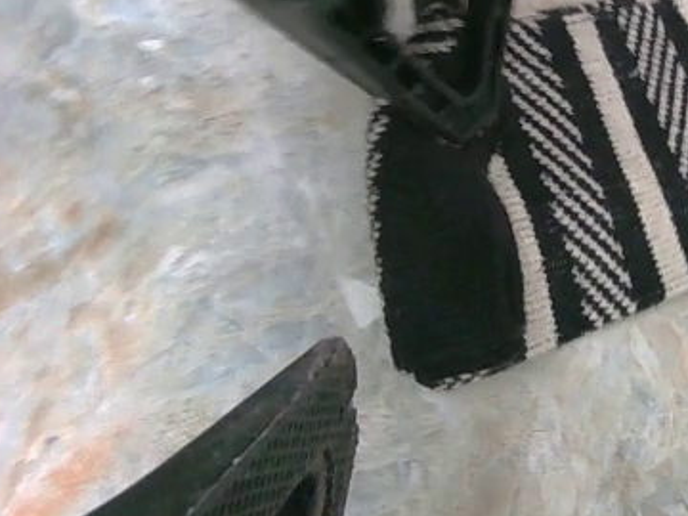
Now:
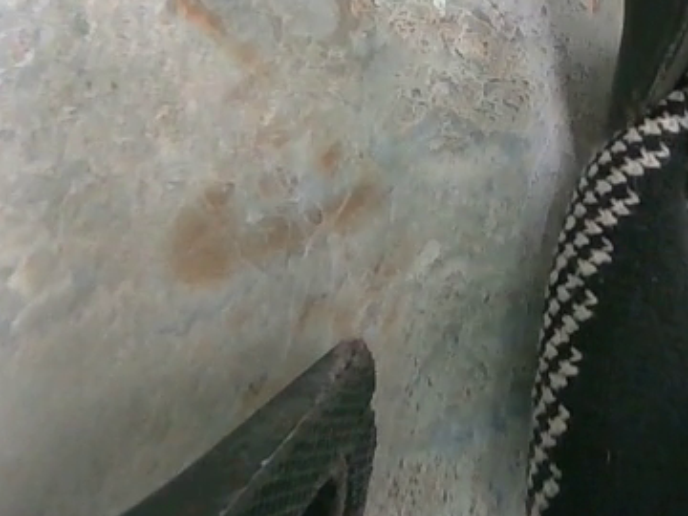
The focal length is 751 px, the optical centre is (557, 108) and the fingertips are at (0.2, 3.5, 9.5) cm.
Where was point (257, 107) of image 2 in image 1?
[7, 197]
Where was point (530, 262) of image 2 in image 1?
[267, 239]
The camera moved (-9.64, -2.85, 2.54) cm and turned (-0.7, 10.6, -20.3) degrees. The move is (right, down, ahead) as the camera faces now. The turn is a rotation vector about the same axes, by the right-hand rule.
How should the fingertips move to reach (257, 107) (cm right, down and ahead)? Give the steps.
In image 1: (7, 197)
Lens distortion: small
Corrected for the turn = (7, 197) rotated by (0.7, -10.6, 20.3) degrees = (-235, -56)
Disparity in x = -235 - 257 = -492 px
Pixels from centre = -235 - 557 = -792 px
Depth = (focal length * move right - pixels from centre * move ahead) / disparity = (751 * (-9.64) - (-792) * 2.54) / (-492) = (-7239.64 - (-2011.68)) / (-492) = -5227.96 / (-492) = 10.6 cm
Right of the camera = (x - centre x) * depth / focal length = (257 - 557) * 10.6 / 751 = -4.2 cm
Down from the camera = (y - centre y) * depth / focal length = (107 - 108) * 10.6 / 751 = 0.0 cm
Offset = (right, down, depth) - fingertips = (-4.2, 0.0, 10.6) - (0.2, 3.5, 9.5) = (-4.4, -3.5, 1.1) cm
Would closing now pinch that exact spot? no
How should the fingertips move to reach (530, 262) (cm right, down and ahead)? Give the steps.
In image 1: (267, 239)
Lens distortion: small
Corrected for the turn = (267, 239) rotated by (0.7, -10.6, 20.3) degrees = (66, 97)
Disparity in x = 66 - 530 = -464 px
Pixels from centre = 66 - 557 = -491 px
Depth = (focal length * move right - pixels from centre * move ahead) / disparity = (751 * (-9.64) - (-491) * 2.54) / (-464) = (-7239.64 - (-1247.14)) / (-464) = -5992.5 / (-464) = 12.9 cm
Right of the camera = (x - centre x) * depth / focal length = (530 - 557) * 12.9 / 751 = -0.5 cm
Down from the camera = (y - centre y) * depth / focal length = (262 - 108) * 12.9 / 751 = 2.6 cm
Offset = (right, down, depth) - fingertips = (-0.5, 2.6, 12.9) - (0.2, 3.5, 9.5) = (-0.7, -0.9, 3.4) cm
Would closing now pinch that exact spot? no
